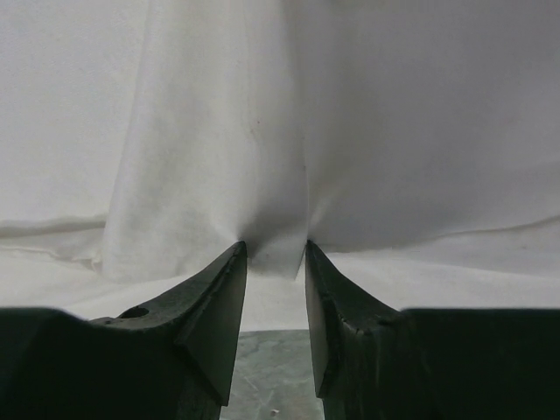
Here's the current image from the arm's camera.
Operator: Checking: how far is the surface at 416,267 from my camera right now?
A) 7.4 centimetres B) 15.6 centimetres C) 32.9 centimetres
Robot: B
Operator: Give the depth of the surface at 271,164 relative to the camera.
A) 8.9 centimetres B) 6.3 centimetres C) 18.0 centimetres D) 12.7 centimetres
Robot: D
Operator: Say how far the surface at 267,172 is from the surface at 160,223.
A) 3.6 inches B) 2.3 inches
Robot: B
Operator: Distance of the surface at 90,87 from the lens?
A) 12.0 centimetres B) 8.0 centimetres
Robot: A
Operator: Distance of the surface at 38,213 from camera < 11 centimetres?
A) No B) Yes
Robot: A
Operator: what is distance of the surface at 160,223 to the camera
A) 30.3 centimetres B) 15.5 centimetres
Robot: B
